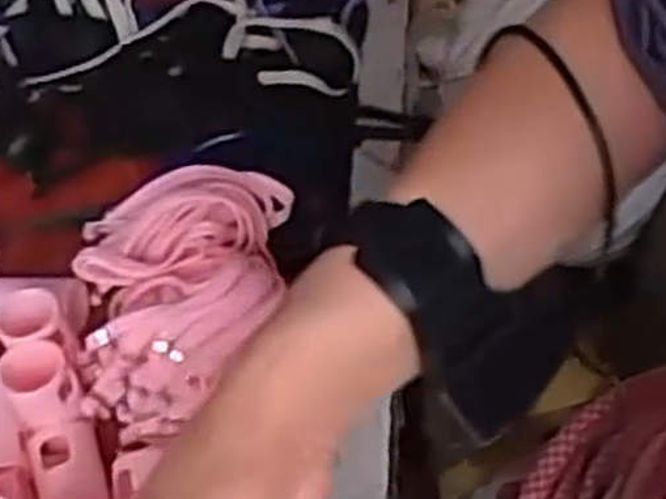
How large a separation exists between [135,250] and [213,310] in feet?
0.263

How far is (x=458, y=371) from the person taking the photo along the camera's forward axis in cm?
34.1

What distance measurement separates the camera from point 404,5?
0.706 metres

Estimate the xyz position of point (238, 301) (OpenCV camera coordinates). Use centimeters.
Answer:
(-4.5, 2.6, 51.8)

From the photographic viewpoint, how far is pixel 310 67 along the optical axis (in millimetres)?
663

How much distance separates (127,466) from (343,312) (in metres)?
0.212

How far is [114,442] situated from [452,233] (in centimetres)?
27.5

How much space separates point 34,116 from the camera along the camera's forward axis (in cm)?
65.6

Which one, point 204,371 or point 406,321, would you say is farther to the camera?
point 204,371

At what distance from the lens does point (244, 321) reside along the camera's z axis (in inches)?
20.33

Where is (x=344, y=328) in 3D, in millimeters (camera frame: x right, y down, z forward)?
(4, 26, 333)

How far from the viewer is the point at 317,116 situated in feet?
2.310

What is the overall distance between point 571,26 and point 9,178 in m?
0.395

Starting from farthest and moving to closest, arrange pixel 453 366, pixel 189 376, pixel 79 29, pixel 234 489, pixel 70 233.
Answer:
1. pixel 79 29
2. pixel 70 233
3. pixel 189 376
4. pixel 453 366
5. pixel 234 489

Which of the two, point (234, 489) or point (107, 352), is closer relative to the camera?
point (234, 489)

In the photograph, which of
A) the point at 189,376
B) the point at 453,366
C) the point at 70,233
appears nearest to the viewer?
the point at 453,366

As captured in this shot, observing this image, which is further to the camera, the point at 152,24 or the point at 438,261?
the point at 152,24

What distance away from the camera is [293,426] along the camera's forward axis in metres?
0.323

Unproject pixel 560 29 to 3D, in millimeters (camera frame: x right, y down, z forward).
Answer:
(87, -84, 381)

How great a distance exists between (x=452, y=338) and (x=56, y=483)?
0.264m

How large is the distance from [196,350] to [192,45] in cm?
25.2

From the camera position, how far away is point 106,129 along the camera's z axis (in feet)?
2.215

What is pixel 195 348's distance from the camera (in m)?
0.513
